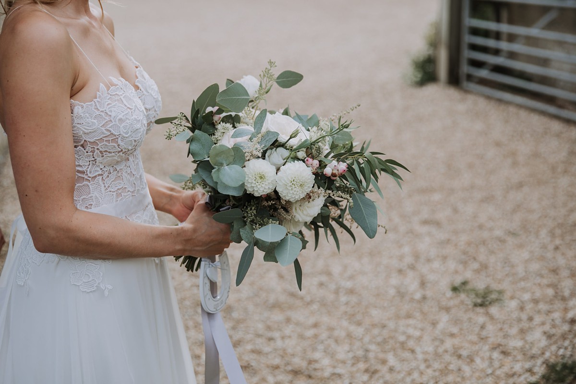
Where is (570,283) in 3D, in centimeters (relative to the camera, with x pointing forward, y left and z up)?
(369, -186, -61)

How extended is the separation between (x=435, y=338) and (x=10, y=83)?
279cm

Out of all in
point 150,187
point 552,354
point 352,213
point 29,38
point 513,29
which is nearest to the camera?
point 29,38

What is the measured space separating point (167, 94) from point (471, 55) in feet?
14.3

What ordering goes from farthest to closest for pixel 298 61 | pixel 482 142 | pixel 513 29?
pixel 298 61, pixel 513 29, pixel 482 142

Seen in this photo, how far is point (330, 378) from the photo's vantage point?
3.00 m

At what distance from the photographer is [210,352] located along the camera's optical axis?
1746 mm

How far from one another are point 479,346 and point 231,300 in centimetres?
158

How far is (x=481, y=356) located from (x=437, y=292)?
683 mm

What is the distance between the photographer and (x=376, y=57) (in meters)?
9.63

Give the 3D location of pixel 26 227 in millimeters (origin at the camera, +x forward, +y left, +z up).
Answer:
(1551, 726, -99)

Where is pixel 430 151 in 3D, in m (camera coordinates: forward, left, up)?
(6.06, -1.55, 0.44)

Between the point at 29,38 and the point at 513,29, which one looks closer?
the point at 29,38

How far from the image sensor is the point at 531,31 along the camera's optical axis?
714 centimetres

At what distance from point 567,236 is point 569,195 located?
0.75 metres

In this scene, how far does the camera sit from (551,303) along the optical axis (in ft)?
11.5

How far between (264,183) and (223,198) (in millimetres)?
198

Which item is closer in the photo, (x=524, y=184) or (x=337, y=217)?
(x=337, y=217)

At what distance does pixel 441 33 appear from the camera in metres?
7.91

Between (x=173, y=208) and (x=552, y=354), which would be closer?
(x=173, y=208)

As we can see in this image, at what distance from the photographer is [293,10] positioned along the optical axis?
549 inches

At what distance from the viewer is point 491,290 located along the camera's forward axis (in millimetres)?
3693

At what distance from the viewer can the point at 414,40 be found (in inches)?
405
